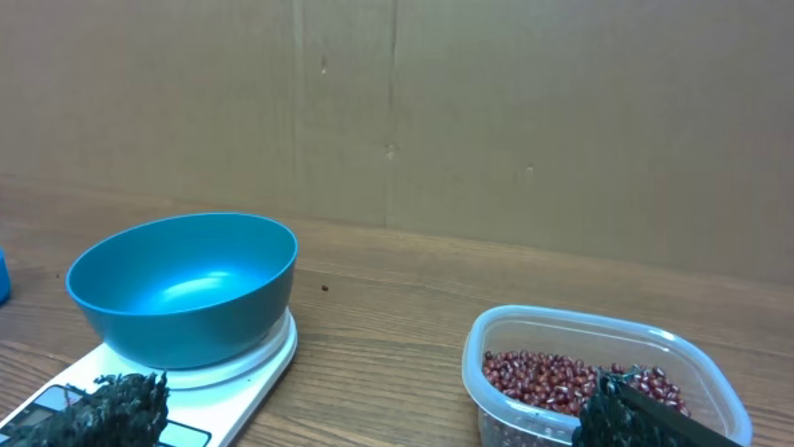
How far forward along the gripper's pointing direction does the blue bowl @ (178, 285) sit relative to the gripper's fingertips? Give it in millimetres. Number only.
271

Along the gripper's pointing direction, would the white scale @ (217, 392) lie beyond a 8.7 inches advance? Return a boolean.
False

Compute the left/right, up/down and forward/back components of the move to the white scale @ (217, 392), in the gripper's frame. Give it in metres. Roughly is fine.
0.12 left, 0.16 down, 0.17 forward

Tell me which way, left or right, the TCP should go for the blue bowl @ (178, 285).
left

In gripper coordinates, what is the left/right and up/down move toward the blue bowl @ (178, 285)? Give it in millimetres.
186 left, 133 down

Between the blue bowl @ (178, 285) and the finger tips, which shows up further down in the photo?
The finger tips

